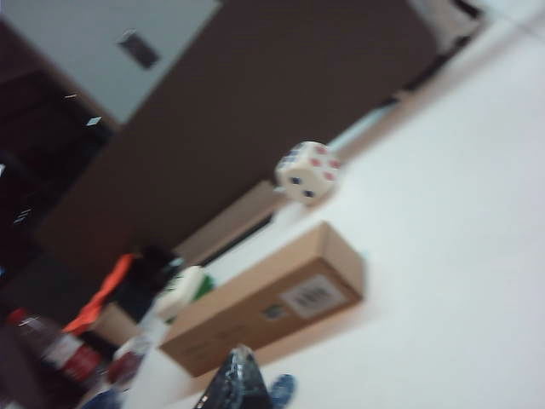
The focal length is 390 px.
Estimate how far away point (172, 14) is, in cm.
204.1
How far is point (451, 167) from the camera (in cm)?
44.6
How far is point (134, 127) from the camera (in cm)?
84.0
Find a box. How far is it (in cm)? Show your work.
Position in the image: (263, 308)
Edge pixels: (241, 273), (282, 338)
Size in the image = √((282 − 241)² + (338 − 273)²) = 77 px
Physical size ≈ 9.0 cm
Depth = focal length × physical size / size in the image = 390 × 9.0 / 77 = 45.6 cm
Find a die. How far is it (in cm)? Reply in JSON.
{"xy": [306, 173], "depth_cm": 63.3}
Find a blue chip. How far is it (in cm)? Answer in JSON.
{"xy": [282, 389], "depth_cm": 37.7}
